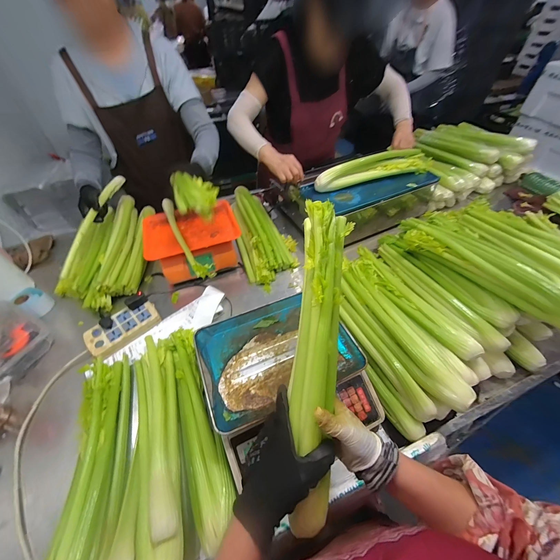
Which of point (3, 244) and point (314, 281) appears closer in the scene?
point (314, 281)

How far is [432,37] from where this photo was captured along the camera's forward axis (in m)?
1.51

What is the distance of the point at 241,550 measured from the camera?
25.3 cm

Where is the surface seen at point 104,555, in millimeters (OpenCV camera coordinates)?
(-286, 449, 414)

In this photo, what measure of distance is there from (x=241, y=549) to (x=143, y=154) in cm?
108.8

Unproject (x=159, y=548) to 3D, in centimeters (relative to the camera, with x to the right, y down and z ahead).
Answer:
(-18.4, 41.0, 38.7)

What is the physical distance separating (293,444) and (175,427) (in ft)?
1.07

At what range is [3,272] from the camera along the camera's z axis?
699mm

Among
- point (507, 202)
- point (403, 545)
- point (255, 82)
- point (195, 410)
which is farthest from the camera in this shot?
point (507, 202)

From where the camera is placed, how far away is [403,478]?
1.035 ft

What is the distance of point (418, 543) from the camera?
23.7 cm

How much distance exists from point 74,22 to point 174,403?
1.00m

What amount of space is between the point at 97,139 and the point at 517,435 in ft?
7.62

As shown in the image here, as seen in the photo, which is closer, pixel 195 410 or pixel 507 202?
pixel 195 410

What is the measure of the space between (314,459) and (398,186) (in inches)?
35.16

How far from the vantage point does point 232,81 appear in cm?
217.2

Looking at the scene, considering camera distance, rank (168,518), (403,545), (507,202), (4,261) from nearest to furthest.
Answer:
(403,545) < (168,518) < (4,261) < (507,202)

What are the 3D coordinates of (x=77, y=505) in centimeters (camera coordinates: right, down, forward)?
(-34.9, 38.8, 43.7)

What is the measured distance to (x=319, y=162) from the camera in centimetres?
111.8

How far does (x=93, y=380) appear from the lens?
0.58 meters

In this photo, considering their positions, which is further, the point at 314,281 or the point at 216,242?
the point at 216,242

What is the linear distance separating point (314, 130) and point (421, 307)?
2.627ft

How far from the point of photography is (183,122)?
892 millimetres
